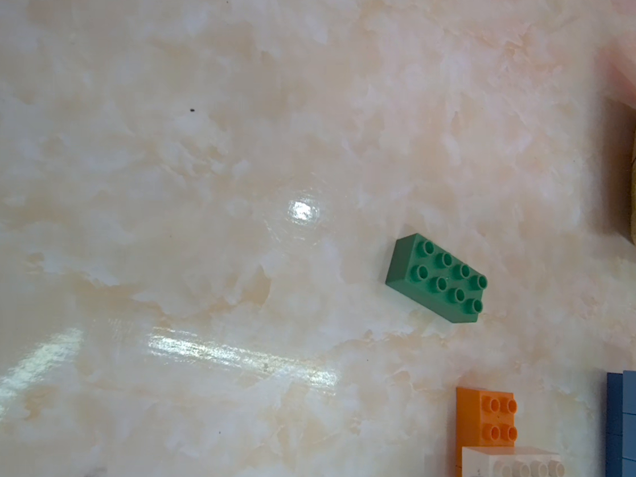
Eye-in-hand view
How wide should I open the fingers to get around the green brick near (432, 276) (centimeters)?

The green brick near (432, 276): about 4 centimeters.

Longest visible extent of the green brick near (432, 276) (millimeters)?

68 millimeters or so.

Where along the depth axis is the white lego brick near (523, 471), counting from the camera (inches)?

Roughly 9 inches from the viewpoint.

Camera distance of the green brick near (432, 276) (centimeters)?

24 centimeters, roughly.

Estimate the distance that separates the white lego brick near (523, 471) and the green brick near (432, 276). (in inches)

About 5 inches apart.

